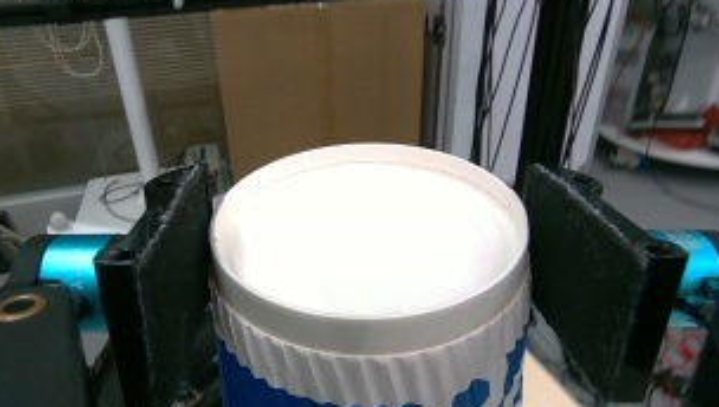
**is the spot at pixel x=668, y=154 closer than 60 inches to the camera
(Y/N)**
N

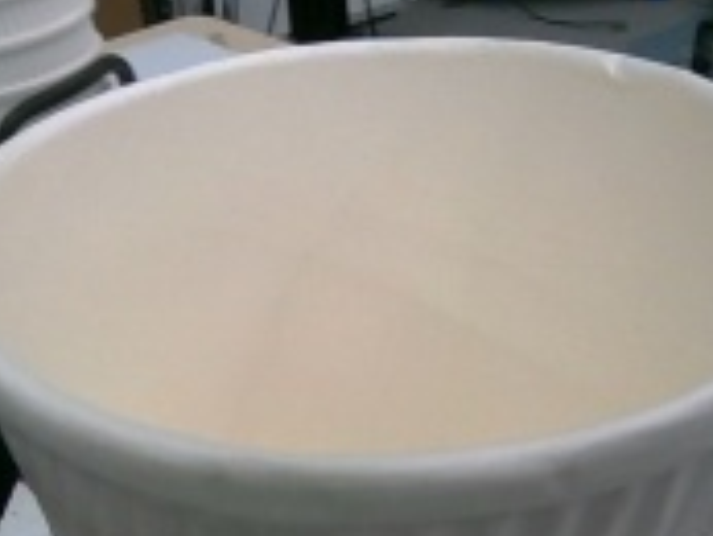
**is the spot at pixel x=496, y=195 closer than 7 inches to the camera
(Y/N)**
Y

